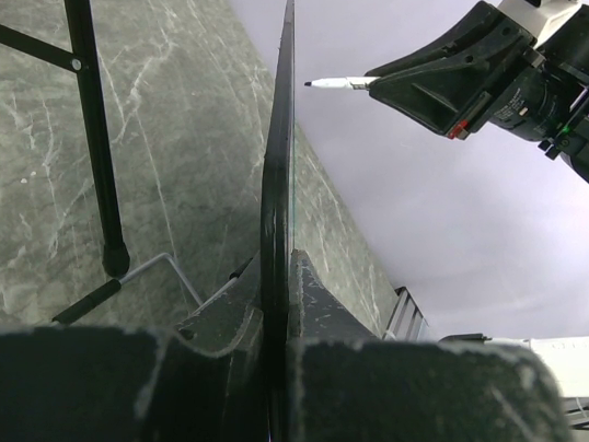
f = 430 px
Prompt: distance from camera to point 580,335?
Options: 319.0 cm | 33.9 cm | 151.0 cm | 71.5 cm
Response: 71.5 cm

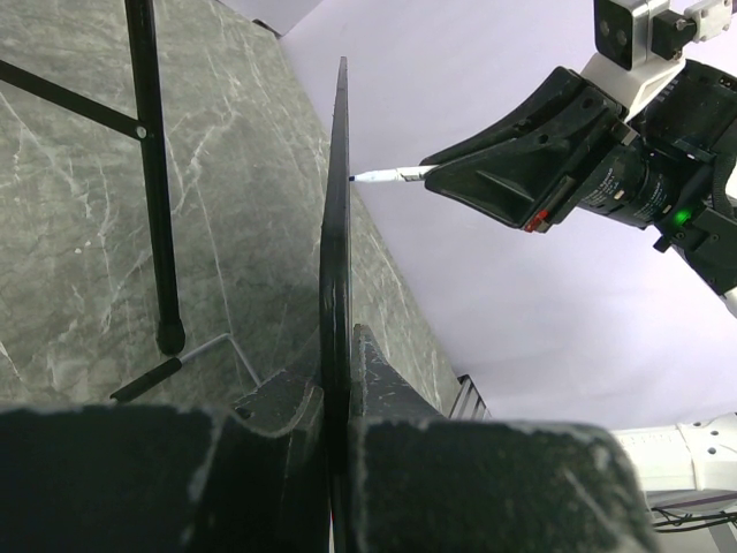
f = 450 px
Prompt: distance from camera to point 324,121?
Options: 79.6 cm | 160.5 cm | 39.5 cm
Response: 79.6 cm

